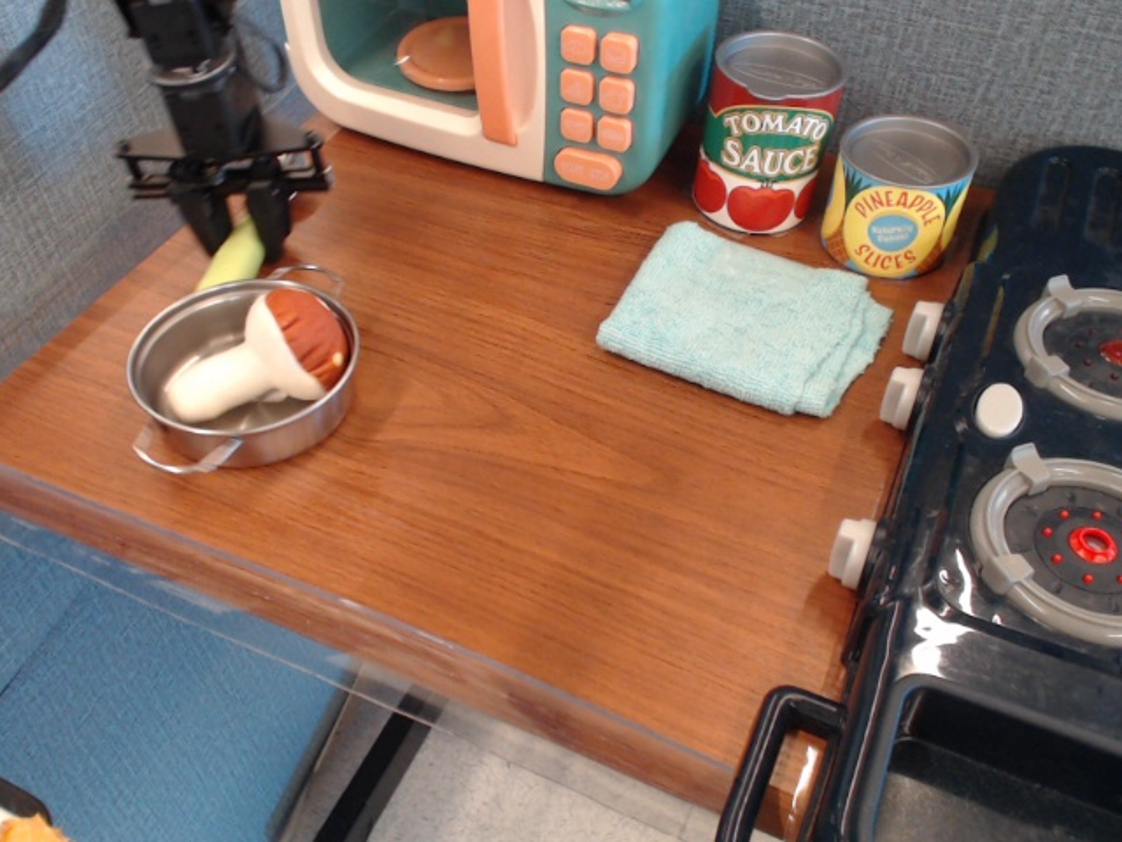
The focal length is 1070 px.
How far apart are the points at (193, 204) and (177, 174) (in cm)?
1.6
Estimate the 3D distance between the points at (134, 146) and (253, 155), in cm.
6.2
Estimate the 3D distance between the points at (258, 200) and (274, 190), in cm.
1.0
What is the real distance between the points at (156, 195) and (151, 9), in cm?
10.5
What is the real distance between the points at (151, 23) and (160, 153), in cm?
7.2
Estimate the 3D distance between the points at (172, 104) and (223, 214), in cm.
8.0
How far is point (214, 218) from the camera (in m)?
0.550
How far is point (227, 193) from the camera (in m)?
0.538
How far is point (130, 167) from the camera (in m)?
0.528
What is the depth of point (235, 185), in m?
0.534
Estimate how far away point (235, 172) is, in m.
0.538
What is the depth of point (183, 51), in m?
0.475
